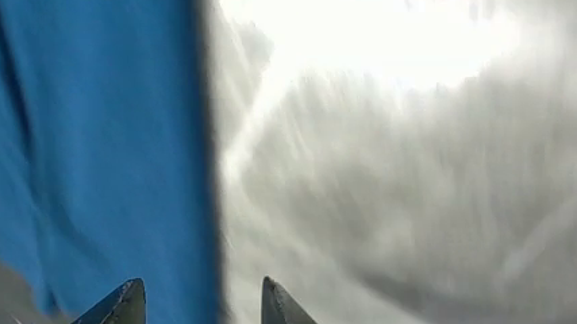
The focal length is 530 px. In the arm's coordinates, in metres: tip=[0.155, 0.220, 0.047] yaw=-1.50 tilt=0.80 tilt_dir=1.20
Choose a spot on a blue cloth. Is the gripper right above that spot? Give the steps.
Blue cloth: at (45, 15)
Spot straight below the gripper: (279, 240)
Gap right in the picture ≈ -0.104 m
Gap up in the picture ≈ 0.058 m
Picture right, in the arm's axes = (cos(yaw), sin(yaw)) = (cos(-1.50), sin(-1.50)) = (0.071, -0.997)
Picture up, in the arm's axes = (-sin(yaw), cos(yaw)) = (0.997, 0.071)
Move = gap right × picture right + gap up × picture up = -0.104 × (0.071, -0.997) + 0.058 × (0.997, 0.071) = (0.050, 0.108) m
Goal = tip + move = (0.155, 0.220) + (0.050, 0.108) = (0.205, 0.328) m
Length of the move = √(0.050² + 0.108²) = 0.119 m
Lined up (within 0.02 m)? 0.119 ≥ 0.02, so no
